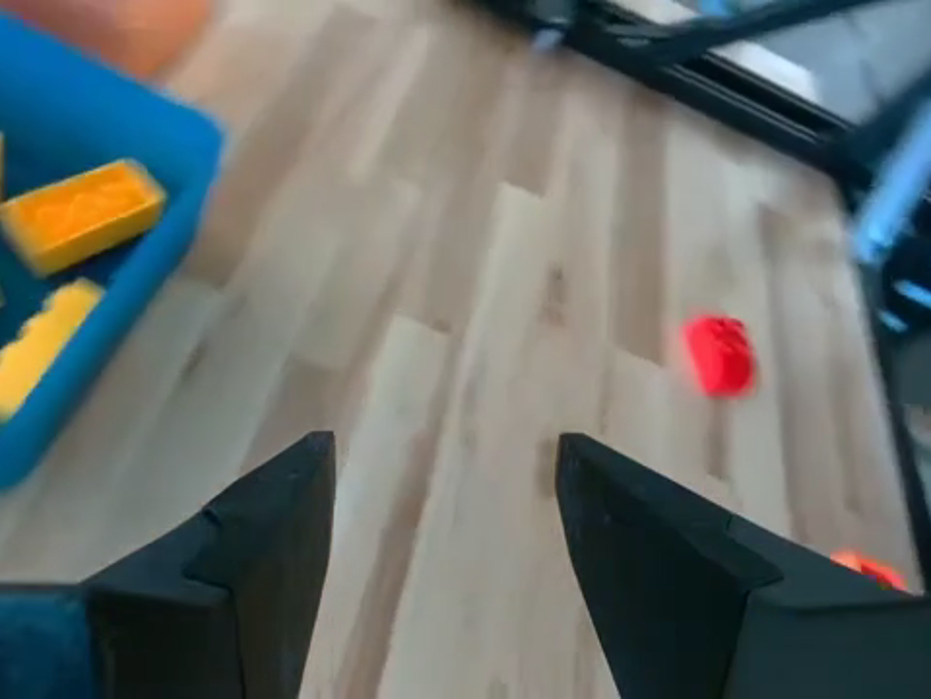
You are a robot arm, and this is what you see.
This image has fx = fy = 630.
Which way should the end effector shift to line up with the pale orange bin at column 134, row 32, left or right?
Left
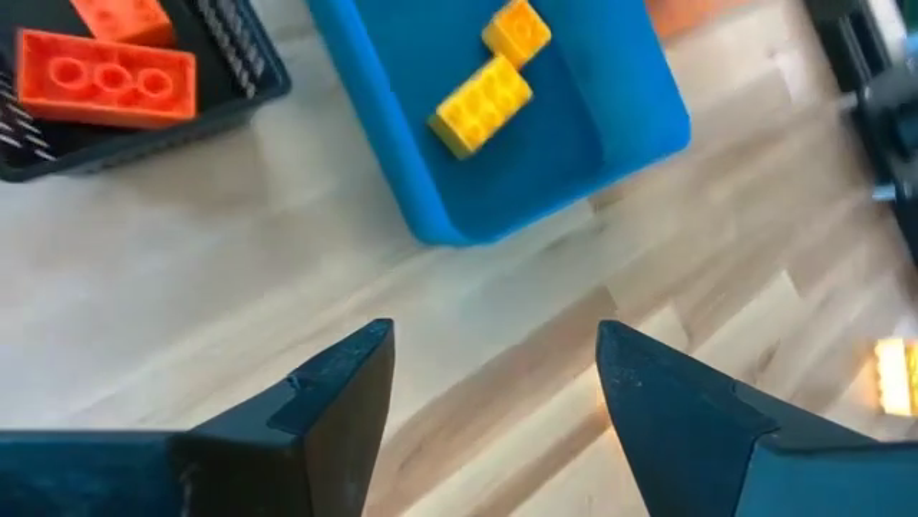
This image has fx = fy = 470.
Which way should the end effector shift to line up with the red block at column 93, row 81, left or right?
Left
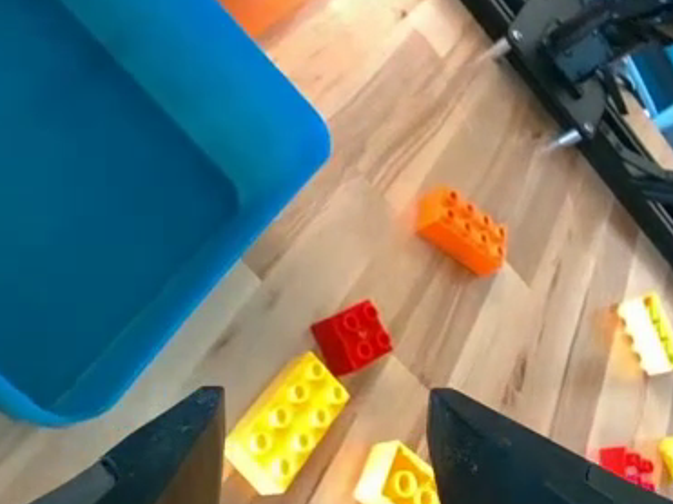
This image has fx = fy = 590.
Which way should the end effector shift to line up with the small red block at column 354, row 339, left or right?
Right
